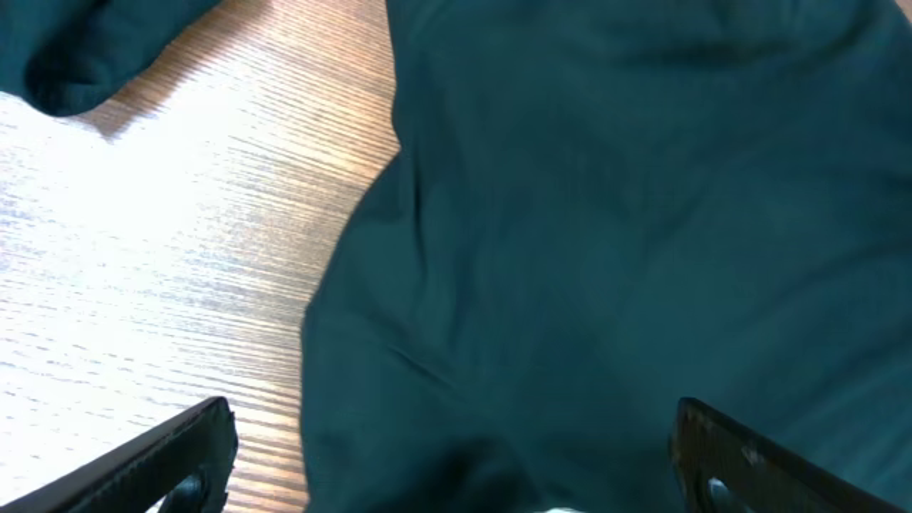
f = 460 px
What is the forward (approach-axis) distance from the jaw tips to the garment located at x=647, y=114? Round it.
23 cm

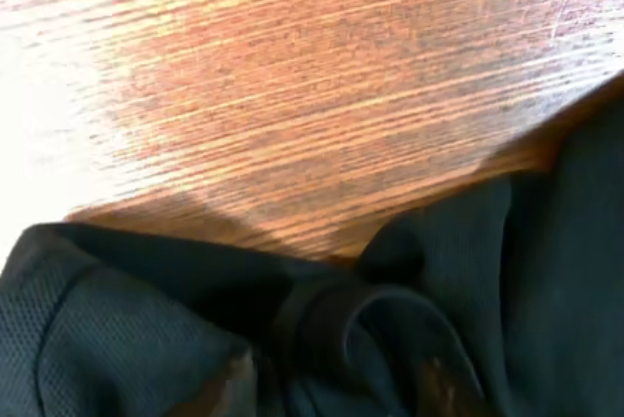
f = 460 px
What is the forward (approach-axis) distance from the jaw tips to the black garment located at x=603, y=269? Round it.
3 cm

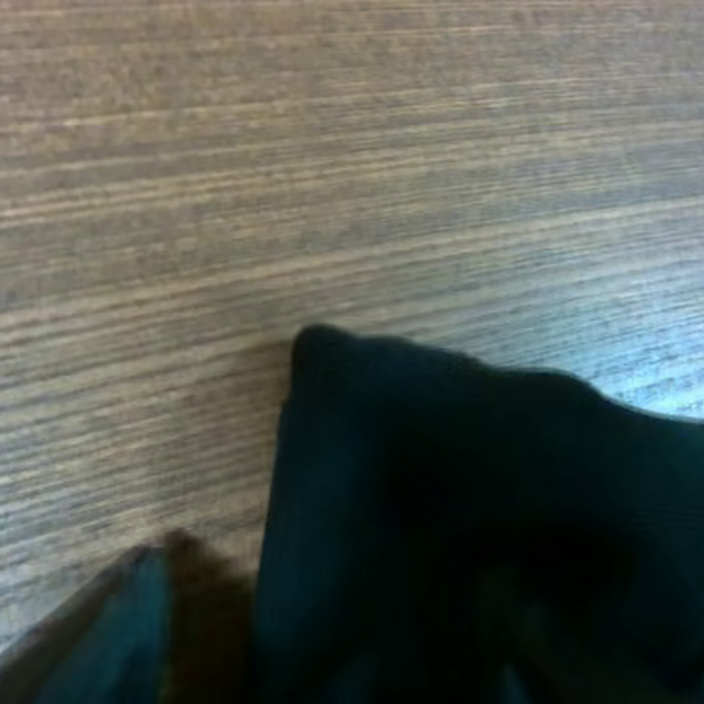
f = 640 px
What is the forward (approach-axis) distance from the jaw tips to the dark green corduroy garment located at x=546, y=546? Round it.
2 cm

